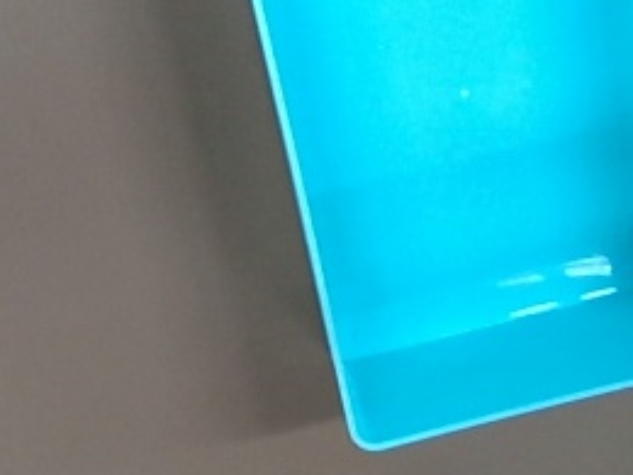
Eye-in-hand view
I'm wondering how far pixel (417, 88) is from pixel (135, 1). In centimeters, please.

18

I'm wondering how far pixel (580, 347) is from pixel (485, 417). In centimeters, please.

9

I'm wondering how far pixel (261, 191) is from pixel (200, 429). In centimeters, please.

16

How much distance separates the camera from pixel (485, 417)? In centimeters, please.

53

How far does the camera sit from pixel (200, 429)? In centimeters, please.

62

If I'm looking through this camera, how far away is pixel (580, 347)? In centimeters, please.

58

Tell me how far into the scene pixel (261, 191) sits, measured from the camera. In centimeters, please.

58

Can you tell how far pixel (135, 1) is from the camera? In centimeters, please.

54

